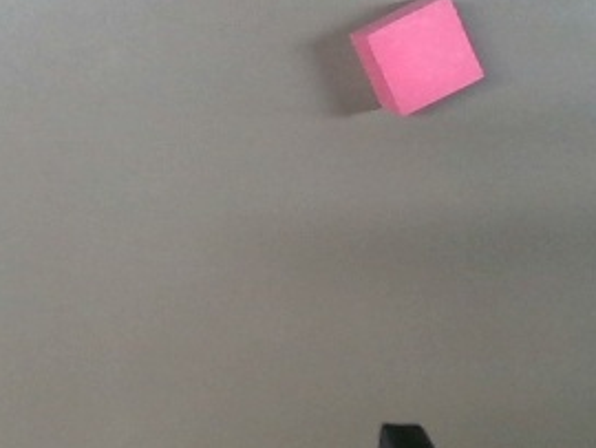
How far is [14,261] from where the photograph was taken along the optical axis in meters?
0.623

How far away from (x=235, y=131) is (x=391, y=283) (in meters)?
0.164

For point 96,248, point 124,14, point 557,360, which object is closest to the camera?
point 124,14

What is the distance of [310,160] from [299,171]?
1.1 centimetres

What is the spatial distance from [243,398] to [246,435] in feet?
0.101

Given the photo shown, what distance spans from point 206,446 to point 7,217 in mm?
234

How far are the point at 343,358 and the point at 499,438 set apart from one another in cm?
13.8

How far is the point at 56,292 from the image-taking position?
632 mm

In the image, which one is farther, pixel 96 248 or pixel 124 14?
pixel 96 248

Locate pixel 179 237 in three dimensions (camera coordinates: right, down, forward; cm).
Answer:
(-8.8, 0.9, 63.3)

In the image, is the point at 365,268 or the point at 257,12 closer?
the point at 257,12

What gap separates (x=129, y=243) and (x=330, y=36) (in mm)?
211

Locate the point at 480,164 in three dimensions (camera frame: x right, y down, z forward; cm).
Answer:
(13.1, -4.5, 64.5)

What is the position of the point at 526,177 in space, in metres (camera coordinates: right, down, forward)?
(0.164, -0.035, 0.652)

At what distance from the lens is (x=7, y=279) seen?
2.051ft

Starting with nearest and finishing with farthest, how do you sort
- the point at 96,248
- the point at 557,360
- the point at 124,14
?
the point at 124,14
the point at 96,248
the point at 557,360

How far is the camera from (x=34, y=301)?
2.072 feet

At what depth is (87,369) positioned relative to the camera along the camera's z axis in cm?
64.9

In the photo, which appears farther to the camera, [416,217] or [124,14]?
[416,217]

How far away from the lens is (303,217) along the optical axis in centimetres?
64.0

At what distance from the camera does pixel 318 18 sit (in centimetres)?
60.6

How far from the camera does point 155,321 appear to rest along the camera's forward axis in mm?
646

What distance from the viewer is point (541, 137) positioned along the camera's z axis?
0.646 meters
